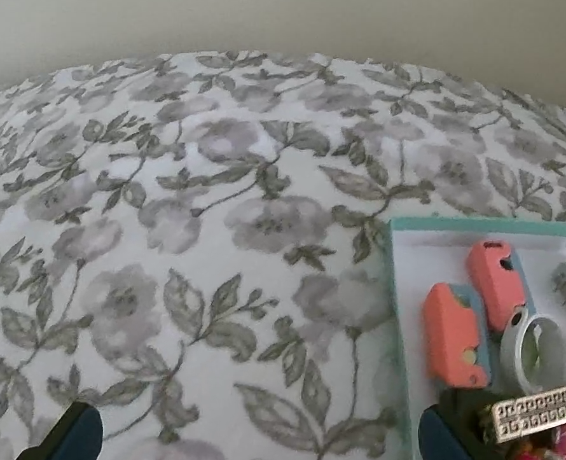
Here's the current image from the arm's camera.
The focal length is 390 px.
What distance is the tray at x=403, y=420 from the camera at? Roughly is fine. Tell me briefly.
=> The camera is 8 inches from the tray at x=403, y=420.
Are the camera and the spot at x=20, y=62 less than 11 inches apart? Reply YES or NO.
=> NO
Camera-to-spot at x=536, y=51 range? Roughly is fine. Tell me briefly.
=> It's roughly 16 inches from the lens.
Give the depth of the spot at x=351, y=40 relative to the camera. Roughly is fine. Tell me briefly.
=> 19 inches from the camera.
what is distance between the spot at x=527, y=42 and the tray at x=403, y=420
Roughly is fine. Tell me briefly.
=> Best guess: 20 inches.
Checking: how far is the spot at x=351, y=40 from the spot at x=402, y=31? Roughly is fine. Tell me briefly.
=> Somewhere around 3 inches.
what depth is the spot at x=243, y=453 at
Roughly is fine. Tell me briefly.
=> It's roughly 8 inches from the lens.
